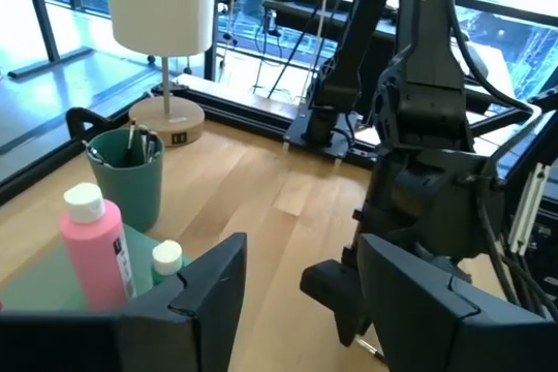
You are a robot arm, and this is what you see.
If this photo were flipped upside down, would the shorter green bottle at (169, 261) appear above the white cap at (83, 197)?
yes
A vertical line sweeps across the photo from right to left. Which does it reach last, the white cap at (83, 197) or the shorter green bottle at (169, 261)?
the white cap
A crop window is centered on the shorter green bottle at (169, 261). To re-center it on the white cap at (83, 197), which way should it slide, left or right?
left
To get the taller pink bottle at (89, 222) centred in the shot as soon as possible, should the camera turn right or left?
left
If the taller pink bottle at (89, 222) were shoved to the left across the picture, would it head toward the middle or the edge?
the edge
